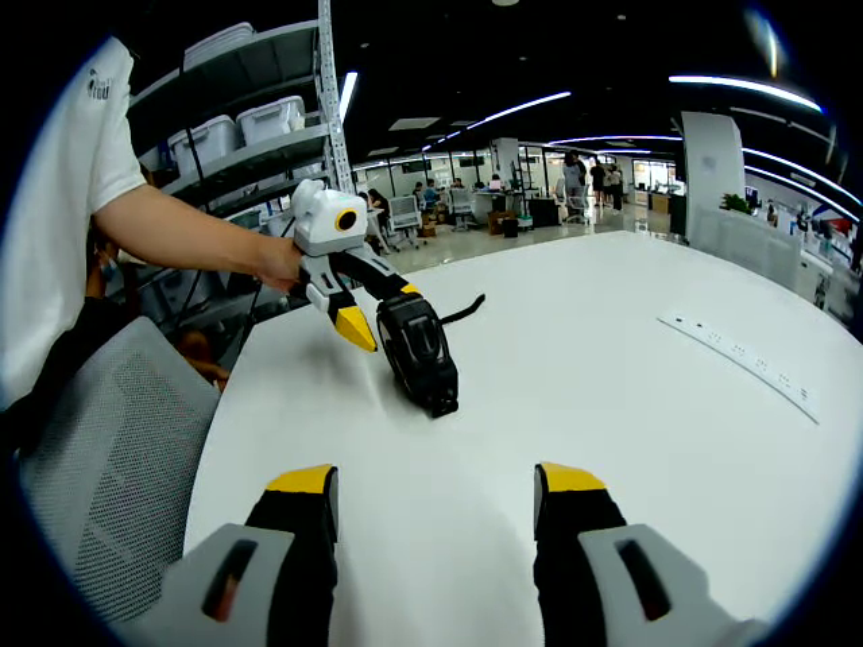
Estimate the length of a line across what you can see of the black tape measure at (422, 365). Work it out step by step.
True span ≈ 10.5 cm
Edge pixels: (399, 296), (439, 415)
Span in pixels = √((439 − 399)² + (415 − 296)²) = 126 px
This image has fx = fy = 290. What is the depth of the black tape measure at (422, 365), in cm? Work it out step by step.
Depth = focal length × true span ÷ span in pixels = 290 × 10.5 ÷ 126 = 24.2 cm
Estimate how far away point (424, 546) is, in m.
0.132
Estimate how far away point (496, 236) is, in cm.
417.5
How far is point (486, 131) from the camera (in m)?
4.809
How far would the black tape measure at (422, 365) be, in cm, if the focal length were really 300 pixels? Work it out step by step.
Depth = focal length × true span ÷ span in pixels = 300 × 10.5 ÷ 126 = 25.0 cm
